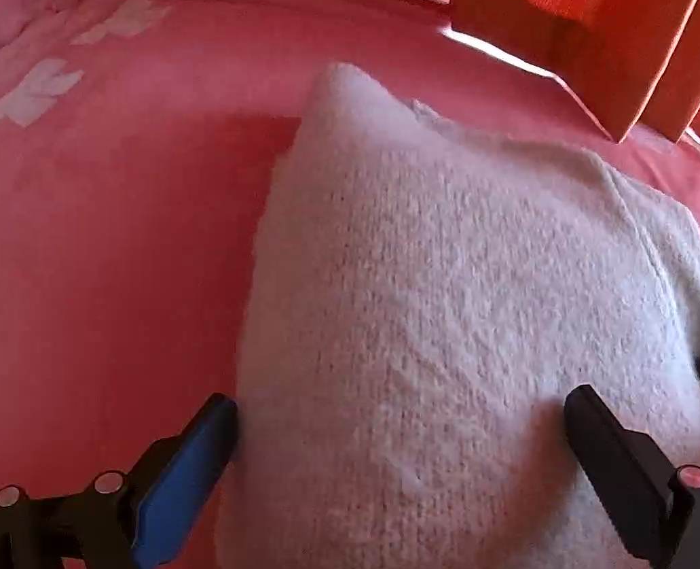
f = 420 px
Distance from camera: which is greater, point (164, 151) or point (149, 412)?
Between point (164, 151) and point (149, 412), the more distant from the lens is point (164, 151).
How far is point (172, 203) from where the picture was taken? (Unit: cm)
The depth at point (172, 203) is 20.4 cm.
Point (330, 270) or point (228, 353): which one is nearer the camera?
When point (330, 270) and point (228, 353) are compared by distance to the camera, the closer is point (330, 270).
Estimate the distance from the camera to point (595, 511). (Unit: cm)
Point (595, 511) appears at a camera distance of 9.3 cm.
